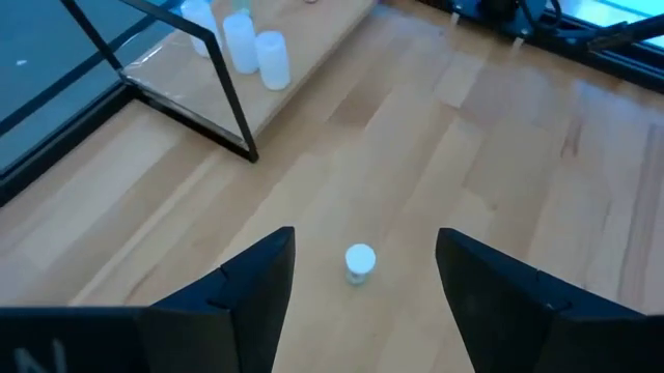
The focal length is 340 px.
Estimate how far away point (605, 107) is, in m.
0.470
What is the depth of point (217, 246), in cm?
35.9
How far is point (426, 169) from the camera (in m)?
0.412
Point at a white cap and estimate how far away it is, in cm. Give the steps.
Location: (360, 255)
Edges: (360, 244), (360, 274)
Span in pixels = 274 − 244 = 30 px
Actual span ≈ 2.6 cm
Distance = focal length × actual span / span in pixels = 340 × 2.6 / 30 = 29.5 cm
